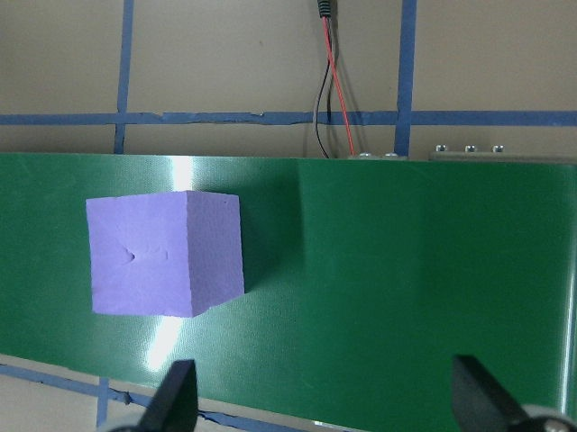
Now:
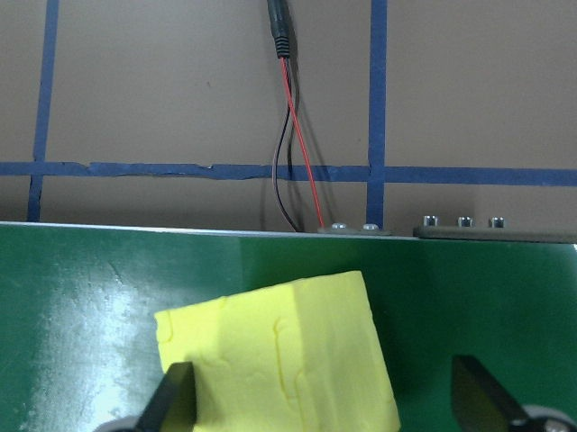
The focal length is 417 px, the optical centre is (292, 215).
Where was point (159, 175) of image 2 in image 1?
[219, 122]
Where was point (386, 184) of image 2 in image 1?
[412, 127]
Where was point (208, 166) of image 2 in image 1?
[260, 114]
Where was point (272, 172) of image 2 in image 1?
[313, 117]
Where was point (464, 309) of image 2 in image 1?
[465, 218]
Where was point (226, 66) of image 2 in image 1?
[276, 26]
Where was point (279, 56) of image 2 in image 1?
[321, 15]
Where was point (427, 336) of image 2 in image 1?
[434, 239]
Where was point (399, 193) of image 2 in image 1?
[423, 134]
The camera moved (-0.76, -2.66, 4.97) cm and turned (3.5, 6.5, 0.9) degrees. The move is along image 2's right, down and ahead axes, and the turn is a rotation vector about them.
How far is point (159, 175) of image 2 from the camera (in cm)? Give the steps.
In image 1: (219, 122)
Lens distortion: small
With the camera's turn undone = (219, 122) rotated by (-3.5, -6.5, -0.9) degrees = (169, 148)
Shift in y = 148 − 175 = -27 px
Pixels from centre = 148 − 215 = -67 px
Depth = (focal length × move down − pixels from centre × move ahead) ÷ shift = (417 × (-2.66) − (-67) × 4.97) ÷ (-27) = (-1109.22 − (-332.99)) ÷ (-27) = -776.23 ÷ (-27) = 28.7 cm
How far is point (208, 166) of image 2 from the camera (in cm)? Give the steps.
In image 1: (260, 114)
Lens distortion: small
With the camera's turn undone = (260, 114) rotated by (-3.5, -6.5, -0.9) degrees = (211, 140)
Shift in y = 140 − 166 = -26 px
Pixels from centre = 140 − 215 = -75 px
Depth = (focal length × move down − pixels from centre × move ahead) ÷ shift = (417 × (-2.66) − (-75) × 4.97) ÷ (-26) = (-1109.22 − (-372.75)) ÷ (-26) = -736.47 ÷ (-26) = 28.3 cm
